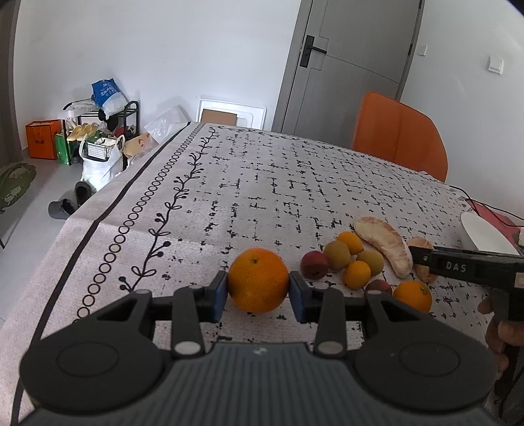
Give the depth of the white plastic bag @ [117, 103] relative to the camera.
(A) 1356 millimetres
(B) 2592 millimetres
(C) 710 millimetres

A

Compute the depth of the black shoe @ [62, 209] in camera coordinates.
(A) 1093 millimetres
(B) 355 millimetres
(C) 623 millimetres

A

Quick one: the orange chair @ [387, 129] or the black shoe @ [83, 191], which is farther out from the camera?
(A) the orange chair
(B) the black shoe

B

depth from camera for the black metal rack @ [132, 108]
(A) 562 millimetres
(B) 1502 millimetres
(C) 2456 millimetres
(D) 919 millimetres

B

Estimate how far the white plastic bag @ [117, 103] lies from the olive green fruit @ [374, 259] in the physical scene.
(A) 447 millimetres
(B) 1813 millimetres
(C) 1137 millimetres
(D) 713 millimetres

B

